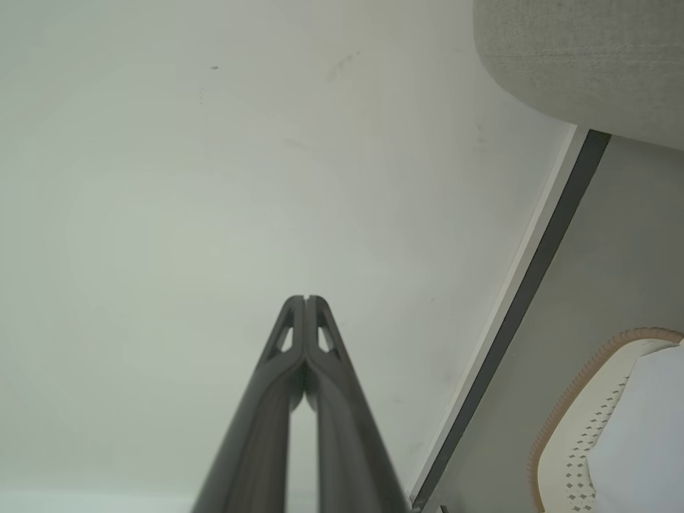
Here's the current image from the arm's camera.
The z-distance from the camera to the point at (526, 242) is 63.8 centimetres.
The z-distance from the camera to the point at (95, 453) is 73.4 centimetres.
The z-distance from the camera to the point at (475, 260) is 64.7 centimetres.
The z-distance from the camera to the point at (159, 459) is 77.0 centimetres.
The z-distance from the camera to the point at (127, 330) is 60.5 centimetres.
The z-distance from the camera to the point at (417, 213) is 59.0 centimetres.
